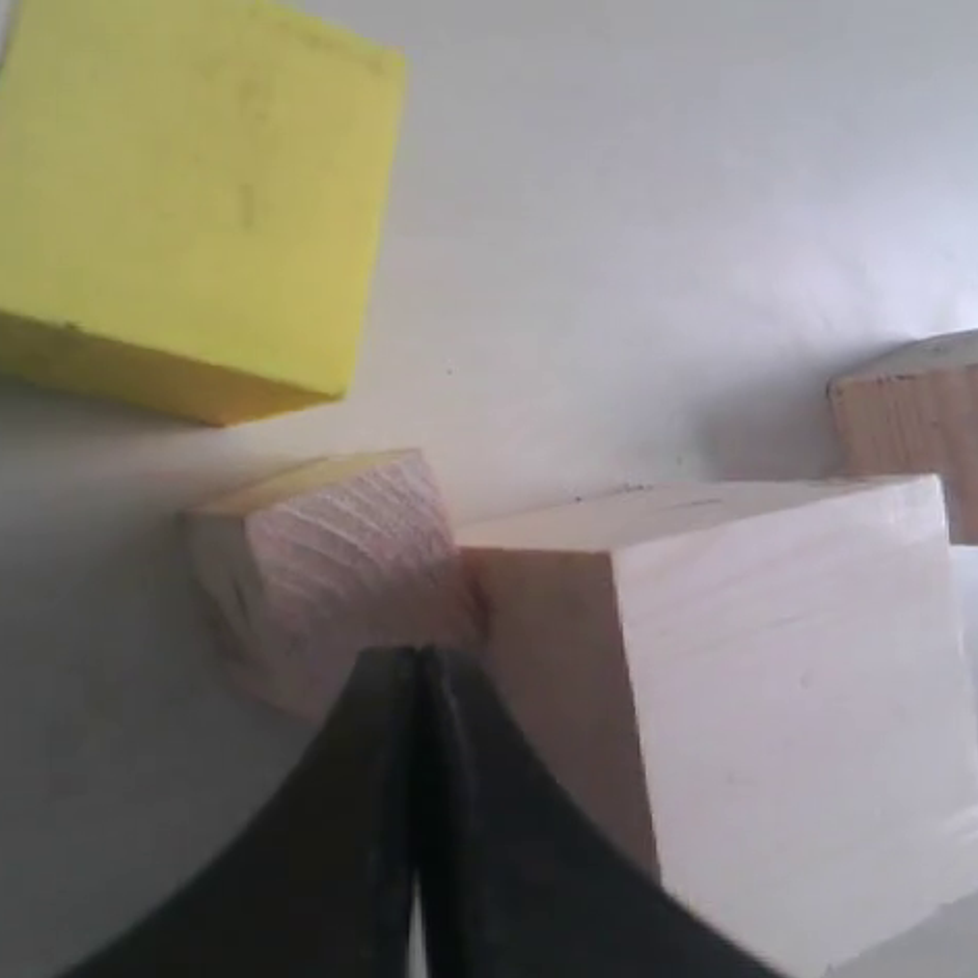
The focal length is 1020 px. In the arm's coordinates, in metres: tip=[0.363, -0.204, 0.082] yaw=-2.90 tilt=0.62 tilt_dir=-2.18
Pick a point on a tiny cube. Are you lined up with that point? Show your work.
Tiny cube: at (329, 572)
Where the gripper would land, going straight down: (236, 643)
Gap right in the picture ≈ 0.012 m
Gap up in the picture ≈ 0.012 m
Picture right, in the arm's axes = (cos(yaw), sin(yaw)) = (cos(-2.90), sin(-2.90)) = (-0.971, -0.239)
Picture up, in the arm's axes = (-sin(yaw), cos(yaw)) = (0.239, -0.971)
Move = gap right × picture right + gap up × picture up = 0.012 × (-0.971, -0.239) + 0.012 × (0.239, -0.971) = (-0.009, -0.015) m
Target = tip + move = (0.363, -0.204) + (-0.009, -0.015) = (0.354, -0.219) m
Distance to move = √((-0.009)² + (-0.015)²) = 0.017 m
Lined up (within 0.02 m)? 0.017 < 0.02, so yes
